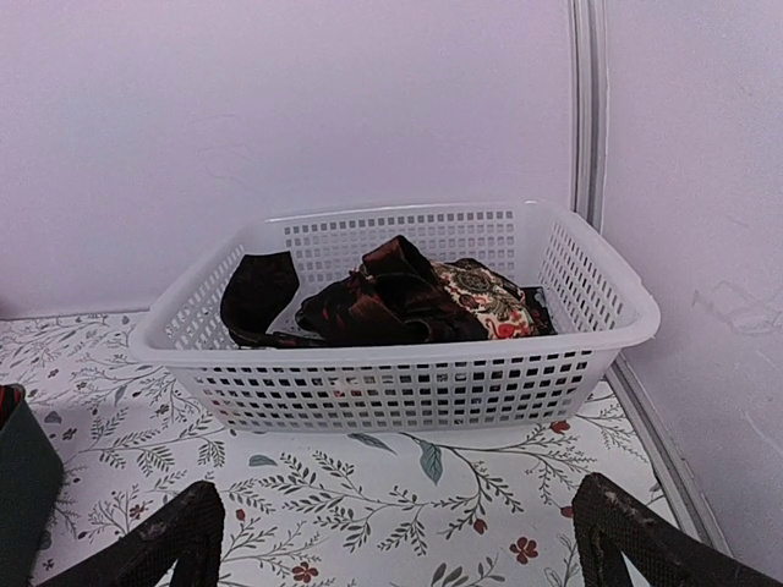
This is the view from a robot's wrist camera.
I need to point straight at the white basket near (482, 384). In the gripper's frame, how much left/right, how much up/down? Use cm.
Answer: It's 5.1 centimetres to the right and 6.2 centimetres down.
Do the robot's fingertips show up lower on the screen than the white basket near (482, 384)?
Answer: Yes.
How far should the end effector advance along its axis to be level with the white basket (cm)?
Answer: 12.7 centimetres from the fingertips.
